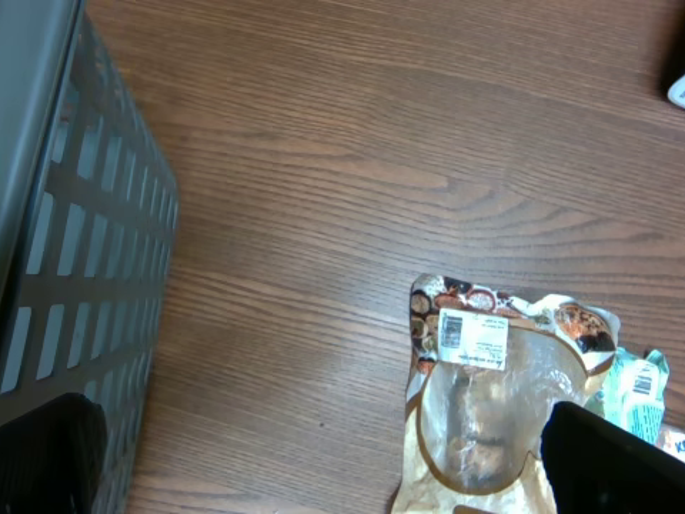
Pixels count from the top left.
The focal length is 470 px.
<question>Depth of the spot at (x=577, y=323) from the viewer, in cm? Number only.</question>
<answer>33.5</answer>
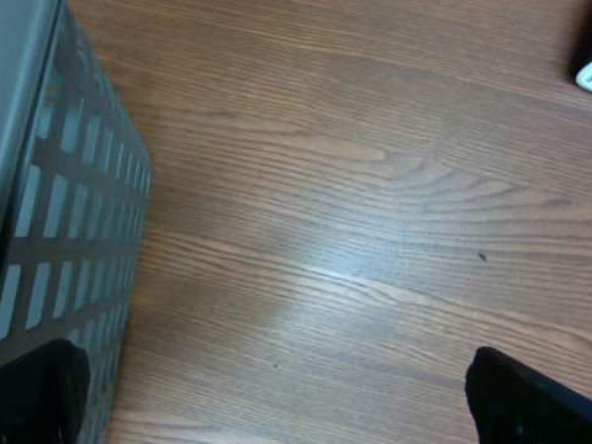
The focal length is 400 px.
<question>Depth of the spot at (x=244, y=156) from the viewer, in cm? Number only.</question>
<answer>37.8</answer>
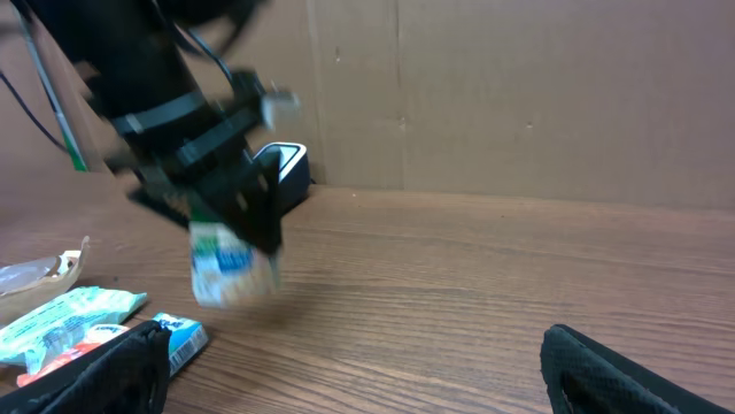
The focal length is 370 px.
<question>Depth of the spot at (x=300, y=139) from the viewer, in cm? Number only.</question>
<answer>68.3</answer>
